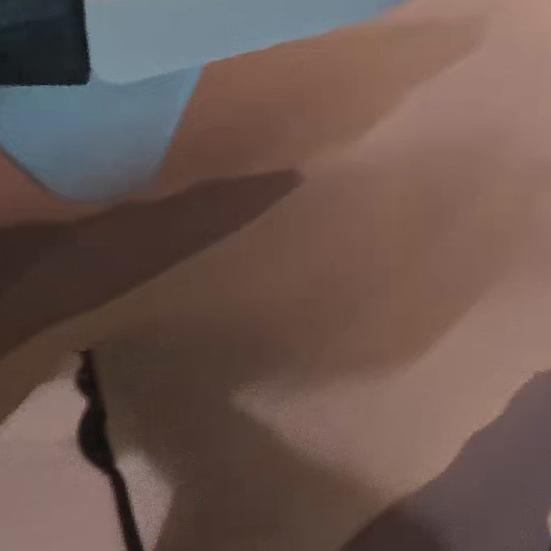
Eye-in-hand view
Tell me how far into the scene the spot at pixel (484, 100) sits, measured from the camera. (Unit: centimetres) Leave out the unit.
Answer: 17
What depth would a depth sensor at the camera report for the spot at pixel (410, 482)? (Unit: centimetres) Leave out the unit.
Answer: 13
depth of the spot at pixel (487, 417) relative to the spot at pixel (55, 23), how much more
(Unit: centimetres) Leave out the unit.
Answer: 6
